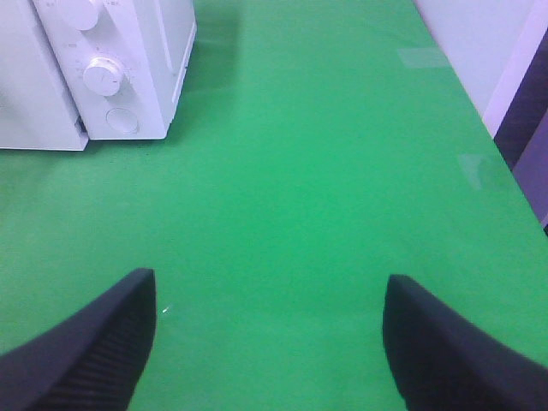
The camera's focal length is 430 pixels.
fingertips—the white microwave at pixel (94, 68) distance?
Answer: About 391 mm
